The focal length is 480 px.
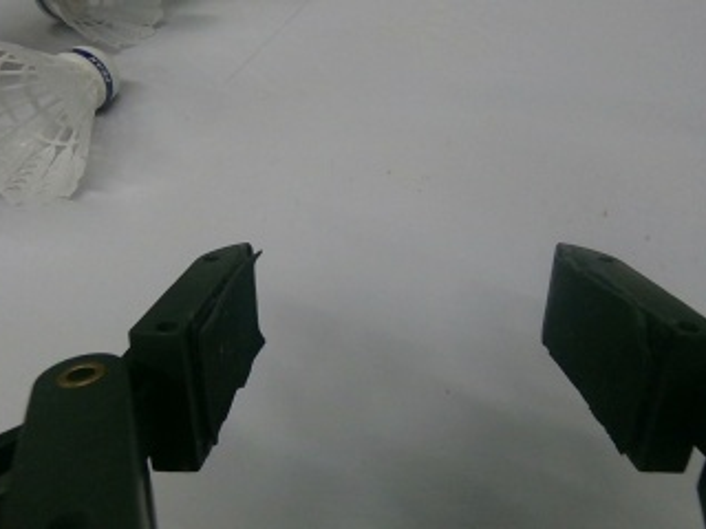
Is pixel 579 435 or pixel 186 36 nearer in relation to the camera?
pixel 579 435

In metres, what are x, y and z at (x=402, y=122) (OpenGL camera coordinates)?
(0.020, 0.058, -0.195)

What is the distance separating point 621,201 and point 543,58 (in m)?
0.092

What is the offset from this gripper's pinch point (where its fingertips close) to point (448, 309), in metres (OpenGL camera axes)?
(0.016, -0.007, -0.026)

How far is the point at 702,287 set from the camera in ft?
0.435

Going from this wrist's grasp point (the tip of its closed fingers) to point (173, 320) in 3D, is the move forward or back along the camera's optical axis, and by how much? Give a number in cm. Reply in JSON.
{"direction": "back", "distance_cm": 4.2}

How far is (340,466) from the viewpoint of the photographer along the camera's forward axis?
0.115 metres

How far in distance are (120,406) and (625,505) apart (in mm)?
104

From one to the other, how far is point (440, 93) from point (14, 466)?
7.64 inches

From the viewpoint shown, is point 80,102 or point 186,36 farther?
point 186,36

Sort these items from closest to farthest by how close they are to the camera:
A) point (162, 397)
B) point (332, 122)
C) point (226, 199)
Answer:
point (162, 397) < point (226, 199) < point (332, 122)

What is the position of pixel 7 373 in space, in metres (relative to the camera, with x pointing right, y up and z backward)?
(-0.101, -0.032, -0.142)

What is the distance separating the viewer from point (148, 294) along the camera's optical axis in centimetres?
15.4

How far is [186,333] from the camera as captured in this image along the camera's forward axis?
0.067 m

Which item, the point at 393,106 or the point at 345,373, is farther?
the point at 393,106

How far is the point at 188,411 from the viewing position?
0.225 feet

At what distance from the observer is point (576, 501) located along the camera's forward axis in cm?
10.4

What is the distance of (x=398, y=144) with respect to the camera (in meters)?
0.187

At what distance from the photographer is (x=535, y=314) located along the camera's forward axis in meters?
0.134

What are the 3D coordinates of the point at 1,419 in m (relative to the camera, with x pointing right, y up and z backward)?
(-0.096, -0.043, -0.132)

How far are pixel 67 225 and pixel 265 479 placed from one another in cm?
12.5

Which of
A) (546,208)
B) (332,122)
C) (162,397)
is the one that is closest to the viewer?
(162,397)

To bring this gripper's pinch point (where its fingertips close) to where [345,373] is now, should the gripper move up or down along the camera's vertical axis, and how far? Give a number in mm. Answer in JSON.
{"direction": "down", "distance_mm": 23}

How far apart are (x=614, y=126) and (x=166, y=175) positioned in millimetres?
174

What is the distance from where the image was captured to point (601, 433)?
0.369 ft

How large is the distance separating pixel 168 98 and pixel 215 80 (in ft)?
0.076

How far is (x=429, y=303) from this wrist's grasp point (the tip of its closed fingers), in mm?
30
